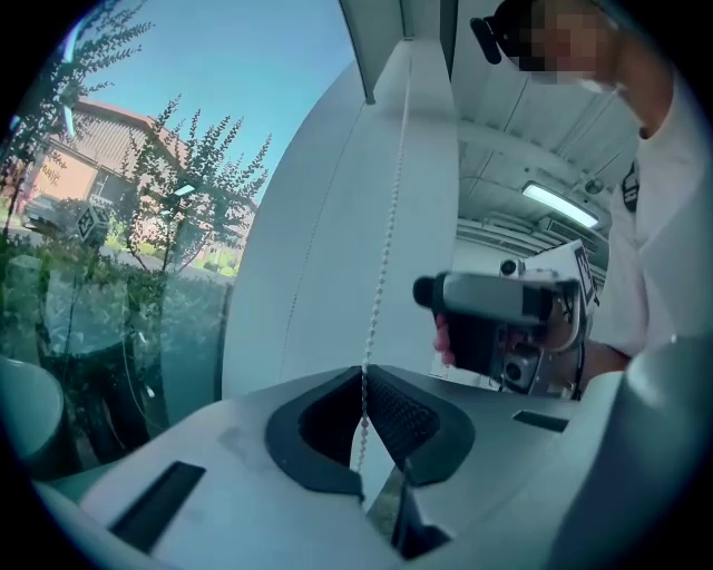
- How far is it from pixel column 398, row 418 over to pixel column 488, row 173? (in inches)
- 103.1 in
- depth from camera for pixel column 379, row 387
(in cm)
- 8.7 cm
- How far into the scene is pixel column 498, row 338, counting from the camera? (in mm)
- 114 mm
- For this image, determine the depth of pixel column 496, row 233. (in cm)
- 213.8 cm
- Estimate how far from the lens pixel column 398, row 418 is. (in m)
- 0.071 m
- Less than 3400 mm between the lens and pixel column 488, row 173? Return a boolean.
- true
